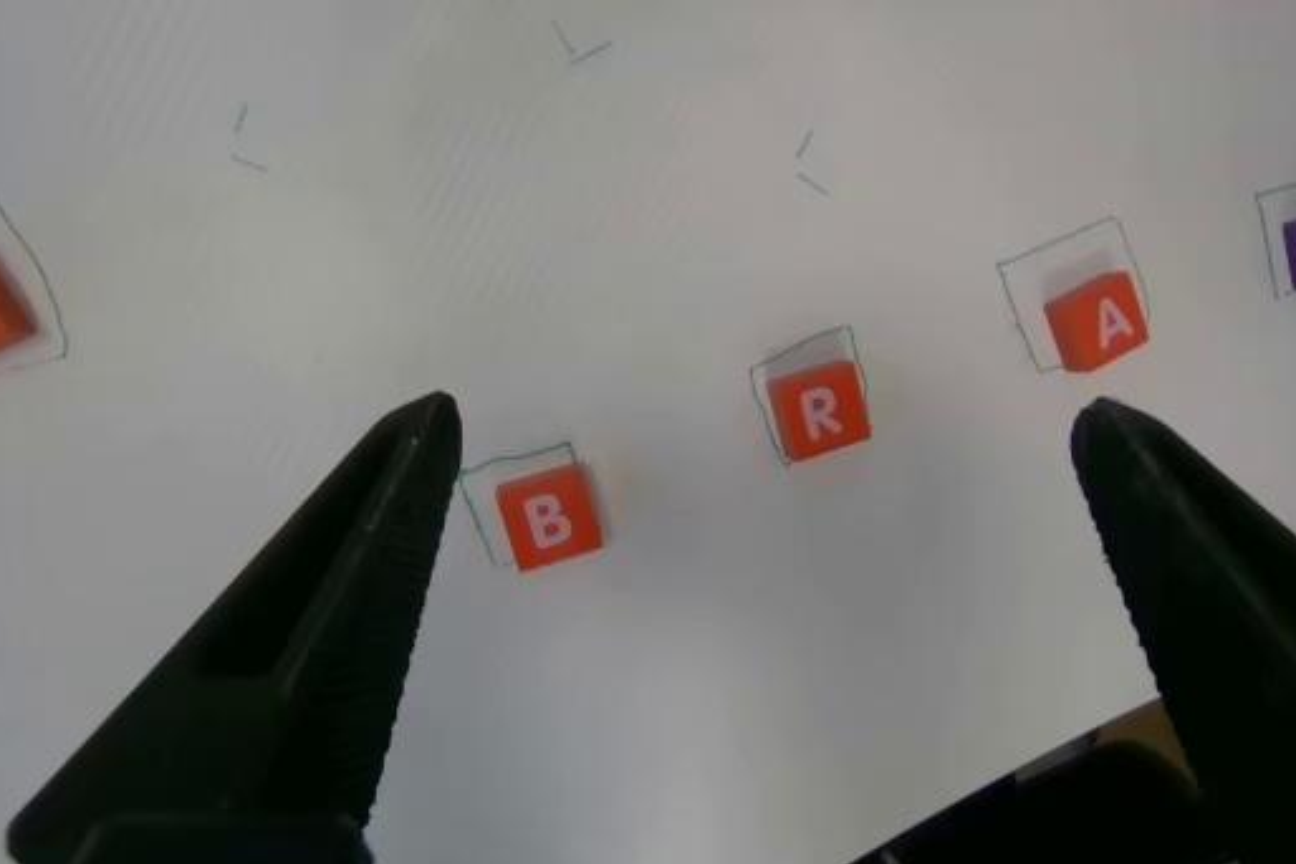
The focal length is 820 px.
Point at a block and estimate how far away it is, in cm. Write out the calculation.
Pixel: (546, 504)
Opposite edges: (505, 530), (592, 504)
Apparent span = √((592 - 505)² + (530 - 504)²) = 91 px
Physical span ≈ 3.0 cm
Depth = focal length × physical span / apparent span = 820 × 3.0 / 91 = 27.0 cm
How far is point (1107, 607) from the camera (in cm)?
34.6
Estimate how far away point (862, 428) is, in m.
0.29
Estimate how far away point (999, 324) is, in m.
0.32
